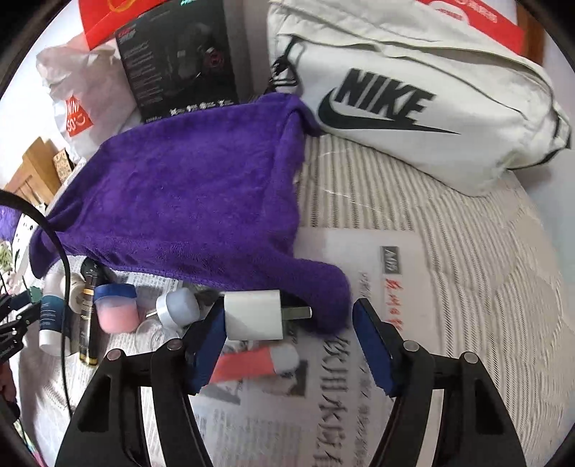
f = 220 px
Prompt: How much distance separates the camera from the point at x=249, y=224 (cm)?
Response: 16.2 centimetres

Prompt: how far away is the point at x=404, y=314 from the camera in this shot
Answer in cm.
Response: 11.7 centimetres

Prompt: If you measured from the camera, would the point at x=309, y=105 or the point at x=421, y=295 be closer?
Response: the point at x=421, y=295

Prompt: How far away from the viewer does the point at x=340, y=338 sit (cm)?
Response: 11.7 centimetres

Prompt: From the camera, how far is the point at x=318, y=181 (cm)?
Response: 19.4 centimetres

